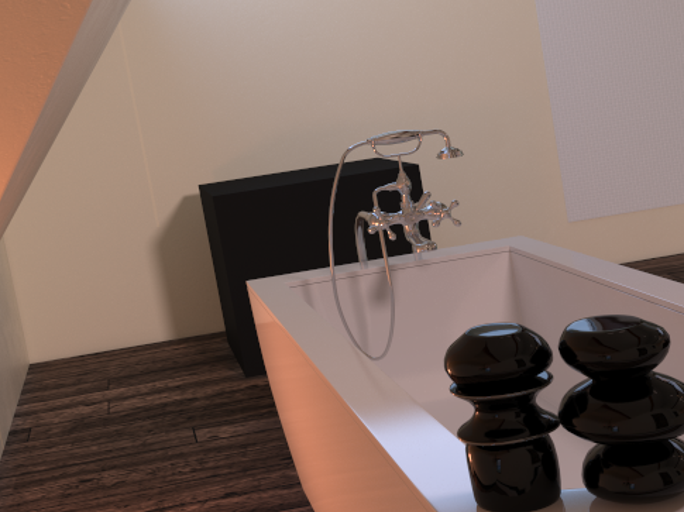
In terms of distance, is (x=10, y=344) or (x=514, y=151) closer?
(x=10, y=344)

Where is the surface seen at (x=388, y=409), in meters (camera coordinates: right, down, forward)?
(0.07, 0.24, 1.94)

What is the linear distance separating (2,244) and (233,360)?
1288 millimetres

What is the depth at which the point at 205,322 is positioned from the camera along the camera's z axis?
20.5 feet

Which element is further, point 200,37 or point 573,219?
point 573,219

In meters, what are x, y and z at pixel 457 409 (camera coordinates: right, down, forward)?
(0.29, 0.39, 3.22)

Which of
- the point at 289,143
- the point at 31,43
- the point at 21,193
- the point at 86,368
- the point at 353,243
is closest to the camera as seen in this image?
the point at 31,43

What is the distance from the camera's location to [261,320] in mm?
3214

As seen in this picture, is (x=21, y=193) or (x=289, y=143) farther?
(x=289, y=143)

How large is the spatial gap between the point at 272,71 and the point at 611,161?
1825 millimetres

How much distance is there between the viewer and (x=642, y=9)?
21.2 feet

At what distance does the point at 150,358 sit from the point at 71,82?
3.39m

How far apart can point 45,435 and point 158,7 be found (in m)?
2.30

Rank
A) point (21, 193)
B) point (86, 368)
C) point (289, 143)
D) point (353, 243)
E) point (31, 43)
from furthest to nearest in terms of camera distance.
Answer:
point (289, 143), point (86, 368), point (353, 243), point (21, 193), point (31, 43)

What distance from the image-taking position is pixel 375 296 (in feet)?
11.0

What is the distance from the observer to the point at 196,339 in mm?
6148

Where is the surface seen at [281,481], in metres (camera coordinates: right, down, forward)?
(-0.18, 0.68, 3.78)

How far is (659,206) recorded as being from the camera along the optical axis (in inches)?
260

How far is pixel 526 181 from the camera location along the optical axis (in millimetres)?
6446

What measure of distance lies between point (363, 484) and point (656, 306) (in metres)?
0.80

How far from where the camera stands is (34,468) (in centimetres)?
427

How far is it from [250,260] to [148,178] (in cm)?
120

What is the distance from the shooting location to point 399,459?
1.69 metres
